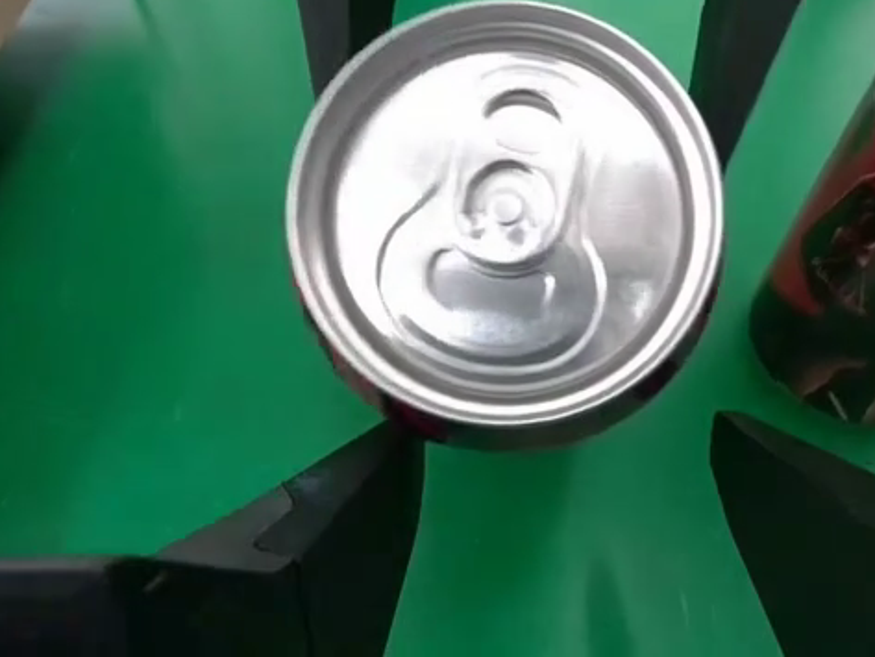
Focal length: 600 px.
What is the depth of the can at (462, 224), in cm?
8.6
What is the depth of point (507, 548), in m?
0.165
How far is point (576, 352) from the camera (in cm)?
8.3
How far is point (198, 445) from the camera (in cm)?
18.1
